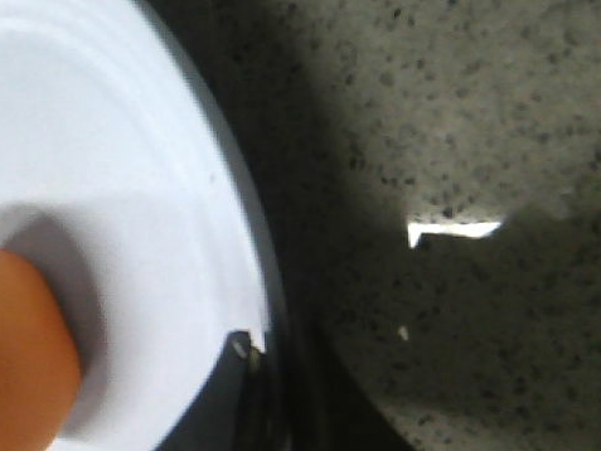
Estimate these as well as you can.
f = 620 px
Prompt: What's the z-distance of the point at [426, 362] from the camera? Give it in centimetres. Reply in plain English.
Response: It's roughly 13.7 cm from the lens.

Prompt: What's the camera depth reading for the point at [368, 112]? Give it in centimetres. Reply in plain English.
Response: About 13.4 cm.

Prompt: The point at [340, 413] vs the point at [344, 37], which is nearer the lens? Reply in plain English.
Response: The nearer one is the point at [340, 413].

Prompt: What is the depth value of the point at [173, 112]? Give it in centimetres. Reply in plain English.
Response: Roughly 14.3 cm.

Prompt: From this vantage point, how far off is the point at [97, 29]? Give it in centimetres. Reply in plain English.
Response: Around 14.7 cm.

